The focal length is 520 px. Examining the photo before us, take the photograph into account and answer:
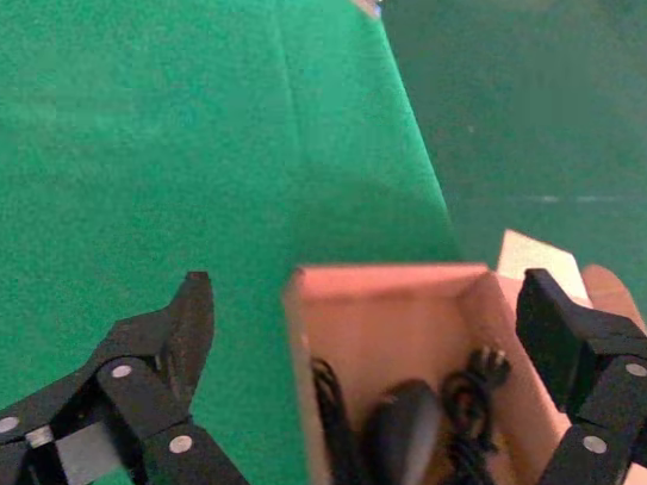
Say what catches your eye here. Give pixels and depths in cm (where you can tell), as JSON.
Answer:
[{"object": "mouse", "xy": [403, 433], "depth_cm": 36.7}, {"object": "box", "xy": [387, 302], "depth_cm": 44.5}, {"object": "power cord", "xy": [477, 397]}]

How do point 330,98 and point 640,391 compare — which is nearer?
point 640,391

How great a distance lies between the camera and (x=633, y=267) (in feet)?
5.213

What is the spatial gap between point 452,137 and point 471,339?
4.268ft

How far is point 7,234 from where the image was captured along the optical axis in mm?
386

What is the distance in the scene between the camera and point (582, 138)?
1.879 meters

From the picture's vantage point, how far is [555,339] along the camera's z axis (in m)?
0.126

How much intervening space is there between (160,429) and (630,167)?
2.149 metres

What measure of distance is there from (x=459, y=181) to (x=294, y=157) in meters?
1.125

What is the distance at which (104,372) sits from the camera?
10.4 centimetres

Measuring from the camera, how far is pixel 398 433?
367 mm

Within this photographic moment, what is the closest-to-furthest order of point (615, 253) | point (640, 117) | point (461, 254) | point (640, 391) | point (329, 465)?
point (640, 391) → point (329, 465) → point (461, 254) → point (615, 253) → point (640, 117)

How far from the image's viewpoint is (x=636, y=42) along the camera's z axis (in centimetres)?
244.7

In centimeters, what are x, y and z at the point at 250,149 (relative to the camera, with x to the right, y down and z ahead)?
(-6.9, -8.8, 50.4)

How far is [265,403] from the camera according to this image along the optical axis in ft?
1.218

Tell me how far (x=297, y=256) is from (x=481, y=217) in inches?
45.52

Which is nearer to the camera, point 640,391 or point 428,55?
point 640,391

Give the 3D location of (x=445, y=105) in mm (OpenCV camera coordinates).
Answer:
(401, -450, 1720)
